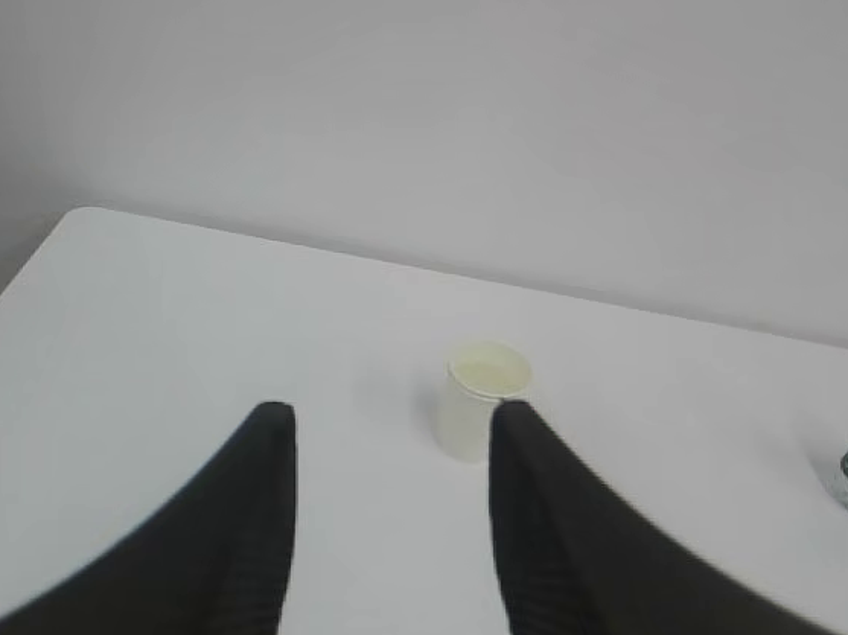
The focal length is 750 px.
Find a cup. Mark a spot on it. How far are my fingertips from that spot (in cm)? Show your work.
Where the fingertips would meet: at (396, 457), depth ≈ 12.0 cm
Cup: at (489, 372), depth ≈ 63.3 cm
Ahead = object depth − fingertip depth = 63.3 − 12.0 = 51.3 cm
Right of the fingertips ≈ 8.8 cm
Down from the fingertips ≈ 6.3 cm
Straight-line distance = √(ahead² + right² + down²) = √(51.3² + 8.8² + 6.3²) = 52.4 cm
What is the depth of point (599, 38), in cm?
73.4
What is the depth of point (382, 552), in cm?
54.1
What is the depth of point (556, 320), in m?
0.833
